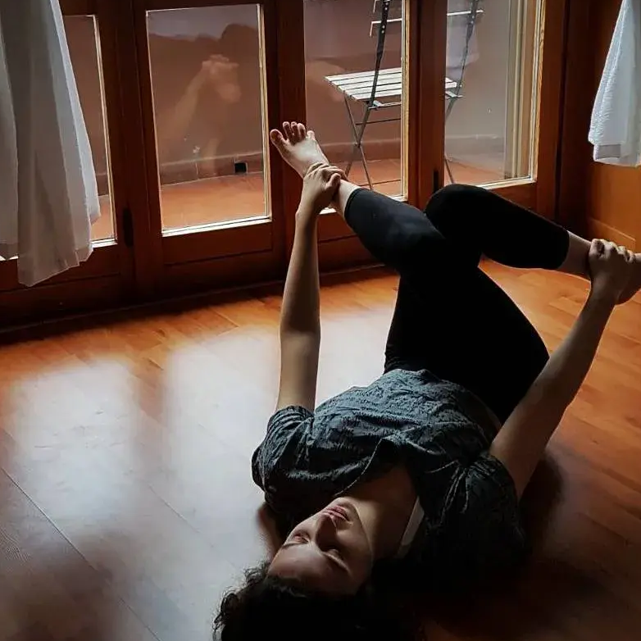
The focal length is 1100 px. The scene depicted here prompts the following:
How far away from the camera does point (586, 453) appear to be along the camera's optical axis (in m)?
2.45

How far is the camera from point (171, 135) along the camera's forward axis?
11.0 ft

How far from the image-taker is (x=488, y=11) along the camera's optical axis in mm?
3572

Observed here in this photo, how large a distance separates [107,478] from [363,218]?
793mm

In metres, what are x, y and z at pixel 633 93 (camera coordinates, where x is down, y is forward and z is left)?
(-0.65, 3.15, -0.90)

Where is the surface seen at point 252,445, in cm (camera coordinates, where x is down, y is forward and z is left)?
(29, 253, 16)

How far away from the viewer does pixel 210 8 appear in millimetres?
3209

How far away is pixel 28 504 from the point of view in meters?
2.31

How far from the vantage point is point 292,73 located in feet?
10.9

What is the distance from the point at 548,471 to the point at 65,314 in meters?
1.59

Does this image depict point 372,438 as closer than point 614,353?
Yes

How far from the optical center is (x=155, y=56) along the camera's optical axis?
323cm

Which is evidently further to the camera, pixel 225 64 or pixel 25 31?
pixel 225 64

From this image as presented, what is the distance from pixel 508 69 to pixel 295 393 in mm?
1948

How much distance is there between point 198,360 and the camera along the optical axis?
2981mm

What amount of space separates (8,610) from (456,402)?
89cm

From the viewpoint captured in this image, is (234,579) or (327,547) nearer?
(327,547)

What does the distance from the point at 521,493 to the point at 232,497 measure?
2.05 feet

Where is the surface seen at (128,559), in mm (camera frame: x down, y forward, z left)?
(458, 2117, 368)

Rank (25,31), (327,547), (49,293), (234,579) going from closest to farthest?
1. (327,547)
2. (234,579)
3. (25,31)
4. (49,293)

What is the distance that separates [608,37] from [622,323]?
1.00 m

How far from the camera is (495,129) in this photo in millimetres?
3770

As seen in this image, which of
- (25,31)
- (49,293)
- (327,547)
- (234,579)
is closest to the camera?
(327,547)
